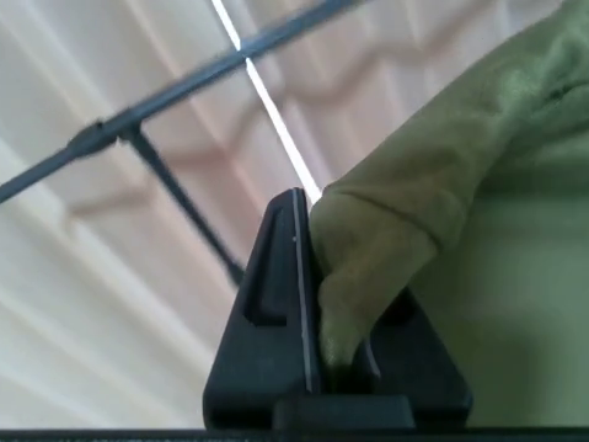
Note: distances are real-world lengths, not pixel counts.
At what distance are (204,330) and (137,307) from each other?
164 millimetres

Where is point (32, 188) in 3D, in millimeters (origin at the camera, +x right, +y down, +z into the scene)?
(-443, -54, 664)

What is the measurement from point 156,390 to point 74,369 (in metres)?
0.22

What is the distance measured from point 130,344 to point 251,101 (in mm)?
650

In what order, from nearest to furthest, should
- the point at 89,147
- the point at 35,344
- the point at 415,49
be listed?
the point at 89,147, the point at 415,49, the point at 35,344

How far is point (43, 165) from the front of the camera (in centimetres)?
49.6

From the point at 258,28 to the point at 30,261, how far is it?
1.975ft

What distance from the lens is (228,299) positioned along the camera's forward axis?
941mm

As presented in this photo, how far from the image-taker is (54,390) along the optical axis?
979 mm

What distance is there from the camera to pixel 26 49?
55.2 cm

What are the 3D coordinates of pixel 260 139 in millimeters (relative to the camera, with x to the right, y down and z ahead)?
(-60, -141, 692)

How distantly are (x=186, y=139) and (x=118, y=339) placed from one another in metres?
0.52

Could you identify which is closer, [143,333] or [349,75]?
[349,75]

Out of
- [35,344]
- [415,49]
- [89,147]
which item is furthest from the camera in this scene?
[35,344]

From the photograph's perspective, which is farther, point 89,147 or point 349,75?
point 349,75

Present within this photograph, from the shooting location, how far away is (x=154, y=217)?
0.79 metres

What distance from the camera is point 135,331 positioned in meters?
0.92

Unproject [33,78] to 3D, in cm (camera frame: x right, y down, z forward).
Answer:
(-38.2, -20.9, 57.5)

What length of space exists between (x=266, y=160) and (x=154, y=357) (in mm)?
595

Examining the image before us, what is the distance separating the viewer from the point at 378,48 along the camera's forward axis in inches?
25.34

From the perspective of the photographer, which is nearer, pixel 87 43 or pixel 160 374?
pixel 87 43

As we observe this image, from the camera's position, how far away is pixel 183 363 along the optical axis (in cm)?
102.1

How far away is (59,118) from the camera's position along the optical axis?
0.61 metres
